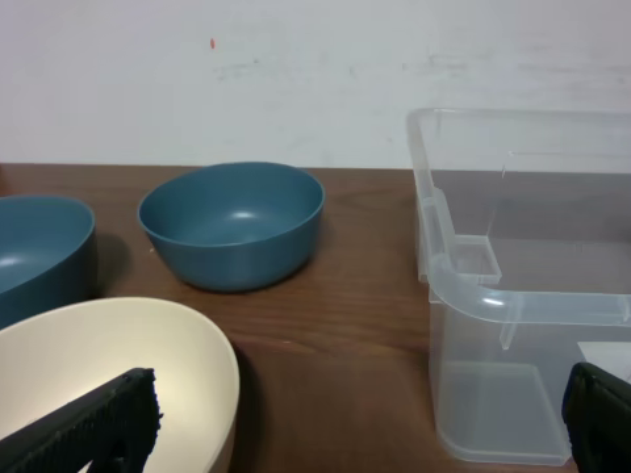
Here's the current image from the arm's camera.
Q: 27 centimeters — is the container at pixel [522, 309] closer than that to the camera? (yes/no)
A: yes
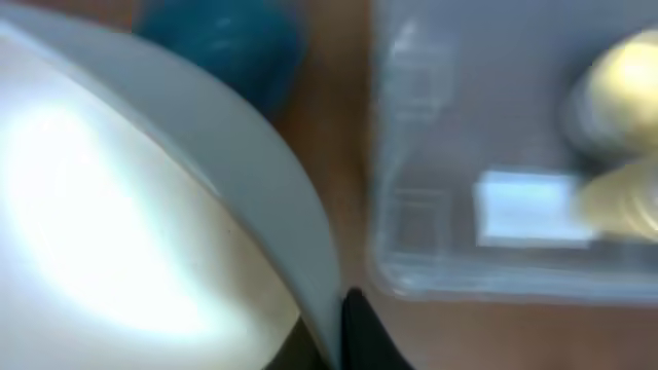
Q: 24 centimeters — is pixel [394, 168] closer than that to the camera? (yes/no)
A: no
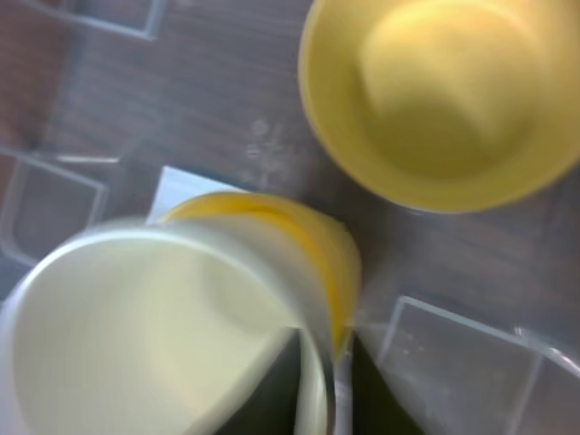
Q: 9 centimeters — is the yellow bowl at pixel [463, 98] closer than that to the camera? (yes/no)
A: no
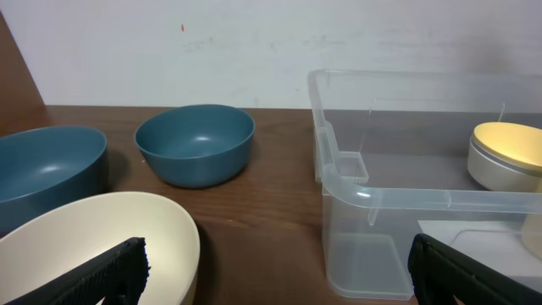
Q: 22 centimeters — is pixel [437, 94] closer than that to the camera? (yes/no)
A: no
